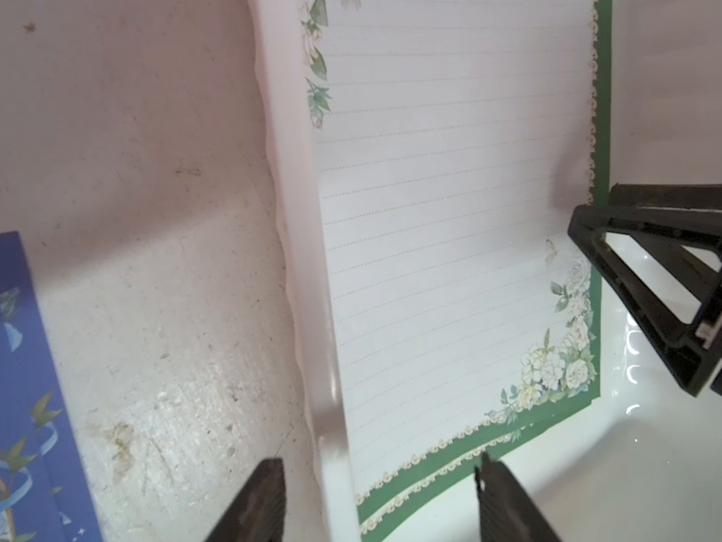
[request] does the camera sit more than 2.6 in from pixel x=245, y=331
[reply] yes
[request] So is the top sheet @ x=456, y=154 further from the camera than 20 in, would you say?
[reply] no
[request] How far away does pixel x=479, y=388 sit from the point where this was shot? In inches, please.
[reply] about 8.8 in
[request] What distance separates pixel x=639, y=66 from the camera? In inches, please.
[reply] about 8.9 in
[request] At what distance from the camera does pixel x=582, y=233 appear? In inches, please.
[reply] about 8.2 in
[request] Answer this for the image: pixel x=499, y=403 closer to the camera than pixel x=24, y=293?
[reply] no
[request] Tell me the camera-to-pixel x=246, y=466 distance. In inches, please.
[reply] about 7.0 in
